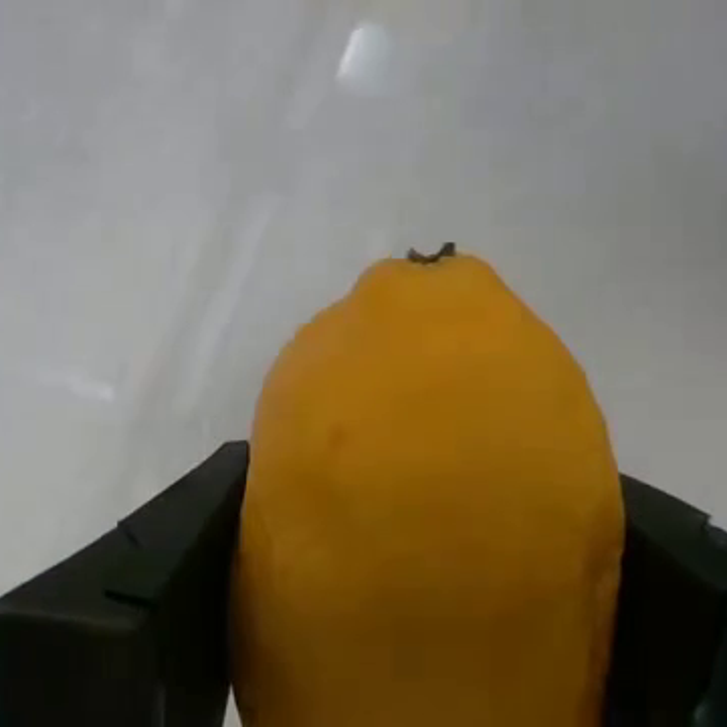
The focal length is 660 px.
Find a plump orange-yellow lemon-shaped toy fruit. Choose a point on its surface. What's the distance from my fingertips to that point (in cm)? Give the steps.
Where the fingertips would meet: at (393, 484), depth ≈ 11.0 cm
Plump orange-yellow lemon-shaped toy fruit: at (429, 503), depth ≈ 6.9 cm
Ahead = object depth - fingertip depth = 6.9 - 11.0 = -4.1 cm
Right of the fingertips ≈ 0.0 cm
Down from the fingertips ≈ -0.5 cm
Total distance = √(ahead² + right² + down²) = √((-4.1)² + 0.0² + (-0.5)²) = 4.1 cm
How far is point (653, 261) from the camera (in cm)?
23.6
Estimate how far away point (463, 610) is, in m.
0.07
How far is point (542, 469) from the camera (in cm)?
7.1
